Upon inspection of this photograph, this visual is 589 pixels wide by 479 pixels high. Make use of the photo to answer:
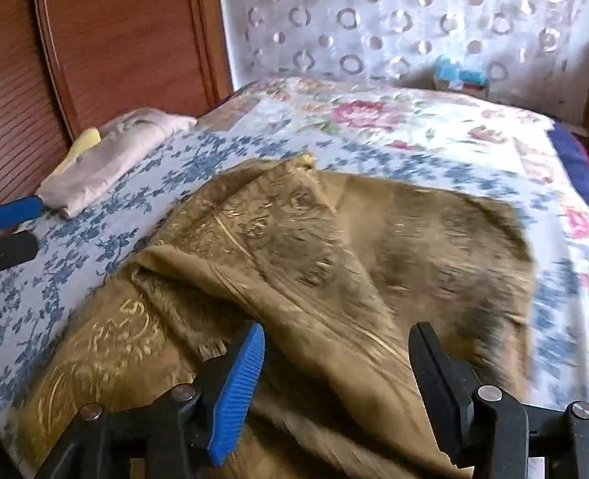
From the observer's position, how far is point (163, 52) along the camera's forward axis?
100.5 centimetres

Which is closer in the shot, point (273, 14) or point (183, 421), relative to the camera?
point (183, 421)

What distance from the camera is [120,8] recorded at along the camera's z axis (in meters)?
0.76

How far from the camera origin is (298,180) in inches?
10.14

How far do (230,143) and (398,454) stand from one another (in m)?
0.34

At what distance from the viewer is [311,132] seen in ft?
3.15

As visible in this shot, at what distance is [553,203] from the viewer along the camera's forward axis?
221 millimetres

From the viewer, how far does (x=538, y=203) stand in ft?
0.73

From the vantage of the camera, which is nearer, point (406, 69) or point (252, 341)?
point (252, 341)

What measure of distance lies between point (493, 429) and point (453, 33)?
201.4cm

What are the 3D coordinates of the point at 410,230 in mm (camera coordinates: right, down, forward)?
(78, -6, 216)

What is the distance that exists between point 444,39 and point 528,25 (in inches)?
19.97

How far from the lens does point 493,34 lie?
1335mm

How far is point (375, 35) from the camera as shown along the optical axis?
163.7 centimetres

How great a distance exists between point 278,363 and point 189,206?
0.16 metres

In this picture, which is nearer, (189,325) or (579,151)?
(189,325)

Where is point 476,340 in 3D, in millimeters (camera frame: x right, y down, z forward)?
(94, 53, 150)

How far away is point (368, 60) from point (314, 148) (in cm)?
177.3

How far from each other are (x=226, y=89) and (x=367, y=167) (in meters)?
1.33

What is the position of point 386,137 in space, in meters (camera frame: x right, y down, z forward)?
(0.256, -0.291, 0.890)

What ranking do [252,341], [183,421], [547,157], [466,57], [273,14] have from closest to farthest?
[183,421] < [252,341] < [547,157] < [466,57] < [273,14]

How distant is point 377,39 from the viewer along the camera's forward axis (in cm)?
164.4

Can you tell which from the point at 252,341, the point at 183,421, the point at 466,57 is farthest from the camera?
the point at 466,57
